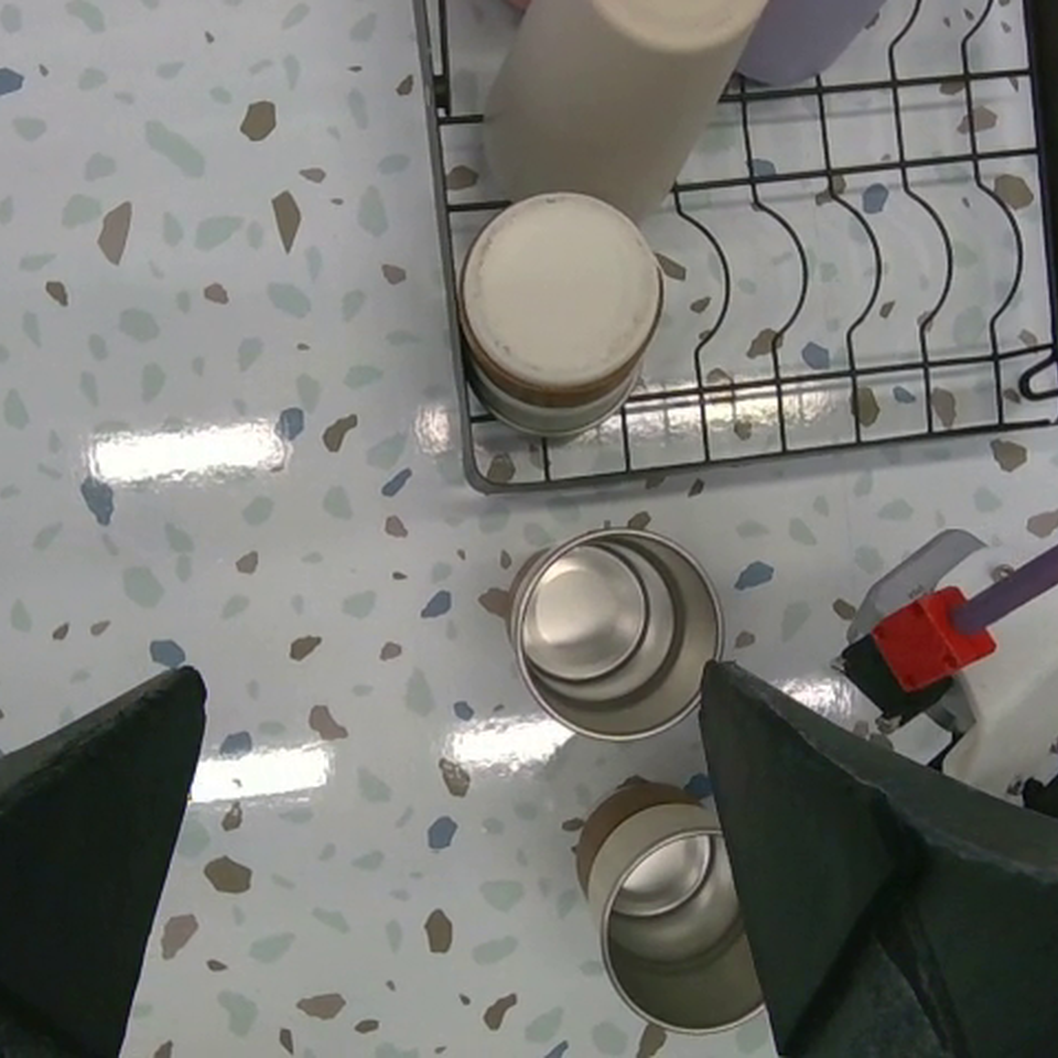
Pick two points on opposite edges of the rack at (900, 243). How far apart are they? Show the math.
Real size ≈ 16.6 cm
Opposite edges: (774, 89), (821, 450)
Apparent size = √((821 − 774)² + (450 − 89)²) = 364 px
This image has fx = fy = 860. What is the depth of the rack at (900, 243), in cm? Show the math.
Distance = focal length × real size ÷ apparent size = 860 × 16.6 ÷ 364 = 39.2 cm
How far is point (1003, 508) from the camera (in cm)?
41.4
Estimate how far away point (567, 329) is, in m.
0.281
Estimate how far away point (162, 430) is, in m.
0.375
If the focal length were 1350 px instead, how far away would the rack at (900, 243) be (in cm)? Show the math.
Distance = focal length × real size ÷ apparent size = 1350 × 16.6 ÷ 364 = 61.6 cm
